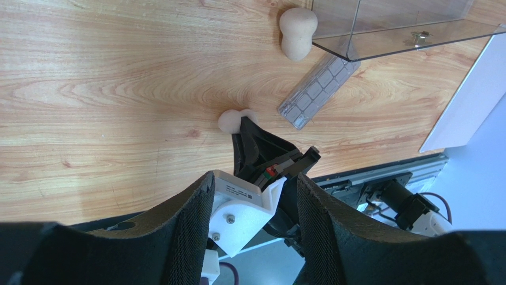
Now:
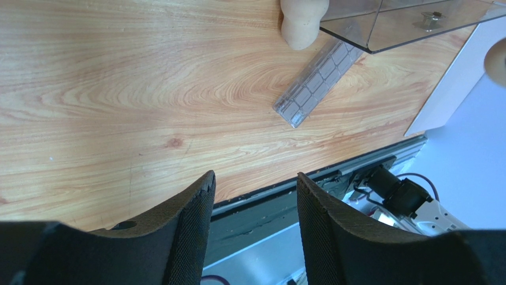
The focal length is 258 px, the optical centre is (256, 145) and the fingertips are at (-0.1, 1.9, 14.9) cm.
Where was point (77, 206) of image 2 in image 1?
[116, 178]
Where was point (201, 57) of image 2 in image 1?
[216, 65]
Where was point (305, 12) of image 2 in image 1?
[297, 30]
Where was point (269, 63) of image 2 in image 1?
[273, 72]
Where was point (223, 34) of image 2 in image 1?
[233, 47]
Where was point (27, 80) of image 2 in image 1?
[95, 76]
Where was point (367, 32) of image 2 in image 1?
[357, 47]
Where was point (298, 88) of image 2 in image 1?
[299, 94]
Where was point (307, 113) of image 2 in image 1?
[310, 117]
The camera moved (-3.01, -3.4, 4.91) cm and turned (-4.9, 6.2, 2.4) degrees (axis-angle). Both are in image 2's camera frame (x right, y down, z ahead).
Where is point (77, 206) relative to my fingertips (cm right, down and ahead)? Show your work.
Match in image 1: (116, 178)
Lens distortion: small
Corrected for the turn = (116, 178) rotated by (4.9, -6.2, -2.4) degrees = (80, 164)
Disparity in y = 164 - 206 = -42 px
Pixels from centre = 164 - 145 = 19 px
Depth = (focal length × move down - pixels from centre × move ahead) / disparity = (258 × (-3.4) - 19 × 4.91) / (-42) = (-877.2 - 93.29) / (-42) = -970.49 / (-42) = 23.1 cm
Right of the camera ≈ -16.3 cm
Down from the camera ≈ 5.6 cm
From the fingertips = (right, down, depth) - fingertips = (-16.3, 5.6, 23.1) - (-0.1, 1.9, 14.9) = (-16.2, 3.7, 8.2) cm
Between the fingers? no
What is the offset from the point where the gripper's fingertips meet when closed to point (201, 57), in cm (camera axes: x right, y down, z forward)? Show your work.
Match in image 1: (216, 65)
Lens distortion: small
Corrected for the turn = (216, 65) rotated by (4.9, -6.2, -2.4) degrees = (181, 40)
Disparity in x = 181 - 201 = -20 px
Pixels from centre = 181 - 256 = -75 px
Depth = (focal length × move right - pixels from centre × move ahead) / disparity = (258 × (-3.01) - (-75) × 4.91) / (-20) = (-776.58 - (-368.25)) / (-20) = -408.33 / (-20) = 20.4 cm
Right of the camera = (x - centre x) × depth / focal length = (201 - 256) × 20.4 / 258 = -4.3 cm
Down from the camera = (y - centre y) × depth / focal length = (57 - 145) × 20.4 / 258 = -7.0 cm
From the fingertips = (right, down, depth) - fingertips = (-4.3, -7.0, 20.4) - (-0.1, 1.9, 14.9) = (-4.2, -8.9, 5.5) cm
Between the fingers? no
